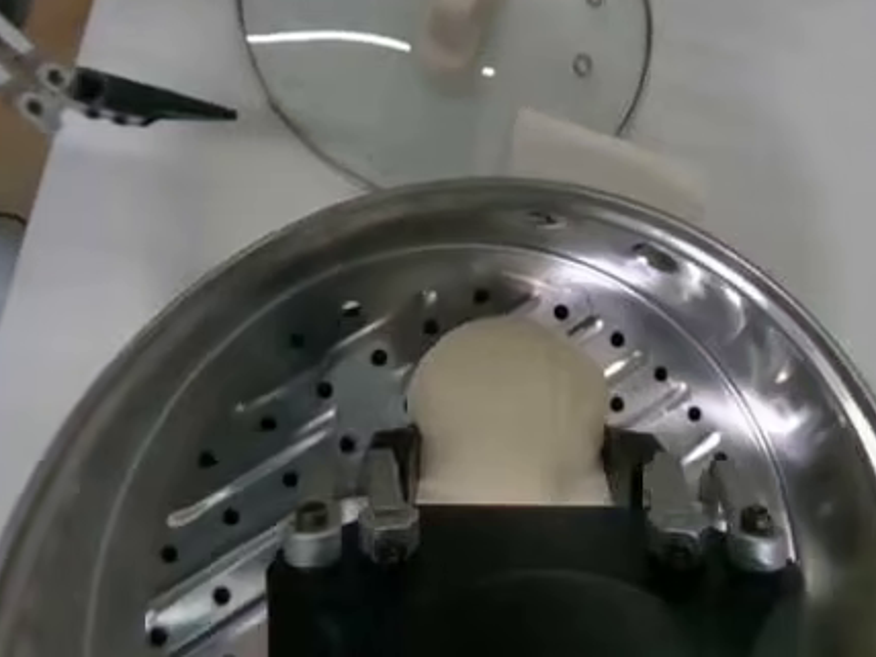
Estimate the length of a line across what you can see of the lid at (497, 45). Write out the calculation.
Physical size ≈ 27.2 cm
Opposite edges: (248, 45), (647, 45)
Apparent size = 647 − 248 = 399 px
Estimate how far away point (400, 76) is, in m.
0.442
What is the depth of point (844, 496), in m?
0.233
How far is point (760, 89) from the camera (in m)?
0.494
